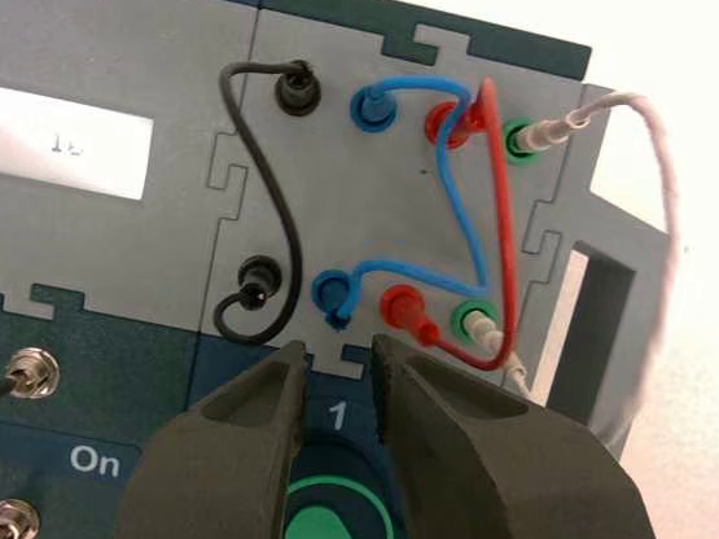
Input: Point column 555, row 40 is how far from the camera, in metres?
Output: 0.168 metres
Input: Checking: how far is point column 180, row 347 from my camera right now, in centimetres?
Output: 17.2 centimetres
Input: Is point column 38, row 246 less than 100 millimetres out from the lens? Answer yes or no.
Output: no
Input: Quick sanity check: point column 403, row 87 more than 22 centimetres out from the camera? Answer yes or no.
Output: no
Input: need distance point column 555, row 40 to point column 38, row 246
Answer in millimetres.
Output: 169 millimetres
